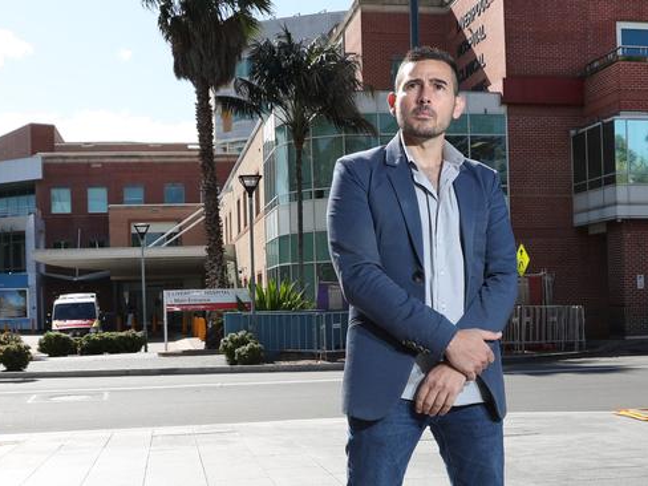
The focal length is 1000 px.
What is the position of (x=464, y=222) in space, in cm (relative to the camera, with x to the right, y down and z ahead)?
(45, -7, 324)

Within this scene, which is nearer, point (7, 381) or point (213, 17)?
point (7, 381)

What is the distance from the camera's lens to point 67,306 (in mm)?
44629

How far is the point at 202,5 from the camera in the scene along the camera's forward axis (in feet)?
95.6

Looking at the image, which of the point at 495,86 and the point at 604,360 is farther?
the point at 495,86

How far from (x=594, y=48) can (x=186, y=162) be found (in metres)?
41.5

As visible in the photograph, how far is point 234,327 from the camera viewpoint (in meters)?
25.9

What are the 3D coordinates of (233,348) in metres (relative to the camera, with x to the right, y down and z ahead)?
(-2.07, 2.40, 22.88)

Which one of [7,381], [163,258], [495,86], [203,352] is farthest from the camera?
[163,258]

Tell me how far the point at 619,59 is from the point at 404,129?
28.4 metres

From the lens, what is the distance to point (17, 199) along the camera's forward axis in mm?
70780

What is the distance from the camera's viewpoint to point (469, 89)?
35937 mm

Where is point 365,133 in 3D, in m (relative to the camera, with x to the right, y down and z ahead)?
(1.33, -3.48, 31.85)

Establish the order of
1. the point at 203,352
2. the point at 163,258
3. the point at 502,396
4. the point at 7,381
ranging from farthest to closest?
the point at 163,258 → the point at 203,352 → the point at 7,381 → the point at 502,396

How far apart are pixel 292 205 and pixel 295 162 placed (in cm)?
146

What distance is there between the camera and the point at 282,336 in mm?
24536

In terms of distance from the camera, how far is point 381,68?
127 feet

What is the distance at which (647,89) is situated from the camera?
2979 centimetres

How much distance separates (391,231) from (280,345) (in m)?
21.6

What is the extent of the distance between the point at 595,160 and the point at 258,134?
633 inches

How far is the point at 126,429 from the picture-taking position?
1126 centimetres

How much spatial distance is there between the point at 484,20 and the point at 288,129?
801 centimetres

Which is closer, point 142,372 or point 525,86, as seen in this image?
point 142,372
